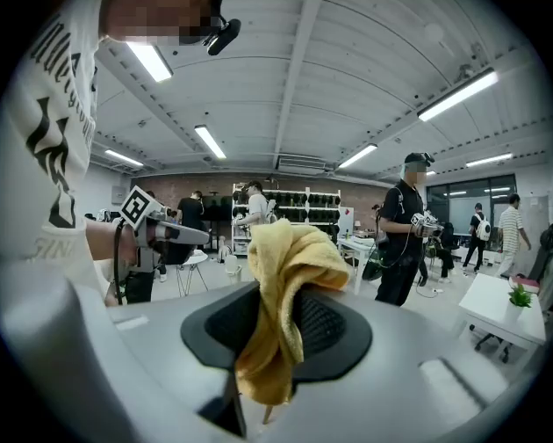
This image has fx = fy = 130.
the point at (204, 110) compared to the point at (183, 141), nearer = point at (204, 110)
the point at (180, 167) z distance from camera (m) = 3.77
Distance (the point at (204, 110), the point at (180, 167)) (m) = 2.96
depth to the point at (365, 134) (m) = 2.12
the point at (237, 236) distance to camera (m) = 3.52
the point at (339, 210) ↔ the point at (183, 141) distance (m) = 4.44
